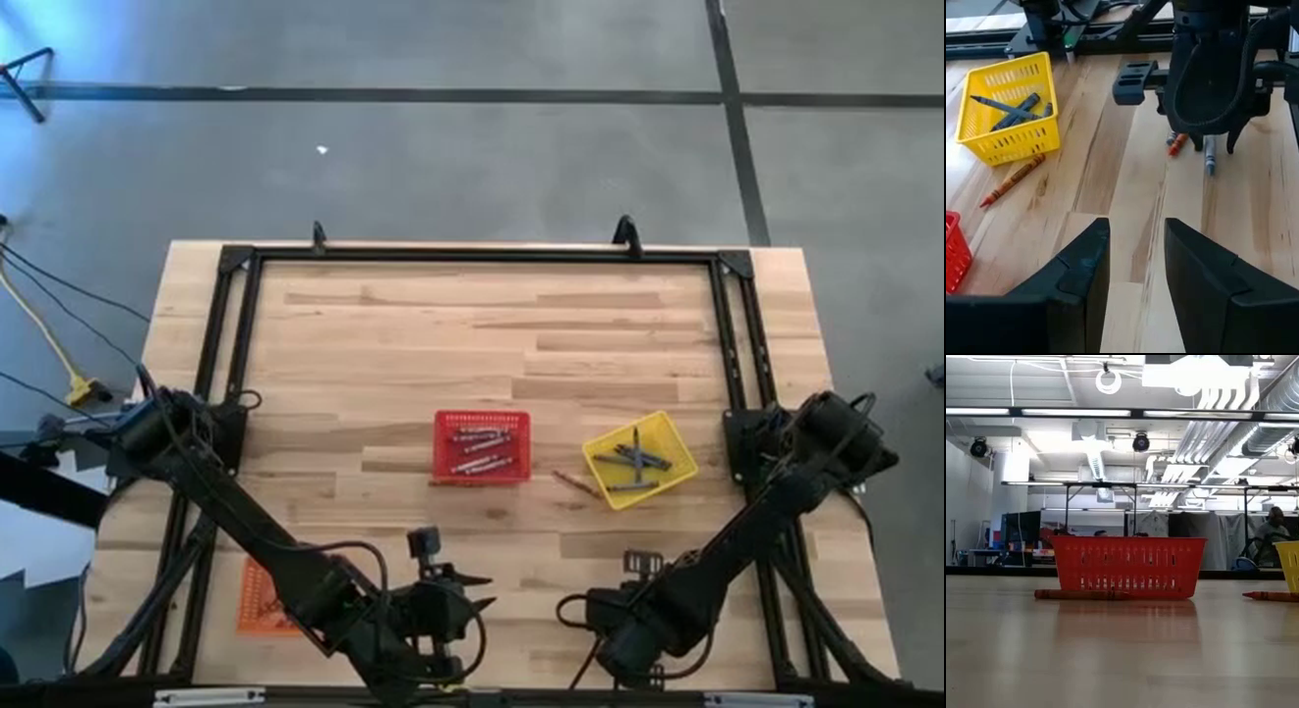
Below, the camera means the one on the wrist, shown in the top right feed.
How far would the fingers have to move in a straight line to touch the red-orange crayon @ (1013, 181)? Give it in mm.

Looks like 277 millimeters.

